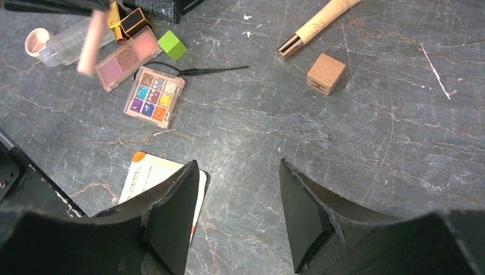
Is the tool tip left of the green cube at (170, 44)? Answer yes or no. No
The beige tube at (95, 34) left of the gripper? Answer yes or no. Yes
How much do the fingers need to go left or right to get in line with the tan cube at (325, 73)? Right 9.2 cm
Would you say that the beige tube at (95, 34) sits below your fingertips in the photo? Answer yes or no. No
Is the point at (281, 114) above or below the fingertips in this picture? Above
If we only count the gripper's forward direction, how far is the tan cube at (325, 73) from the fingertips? 14.0 cm
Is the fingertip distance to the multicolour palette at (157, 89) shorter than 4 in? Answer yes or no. No
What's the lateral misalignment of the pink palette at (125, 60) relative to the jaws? Left 16.8 cm
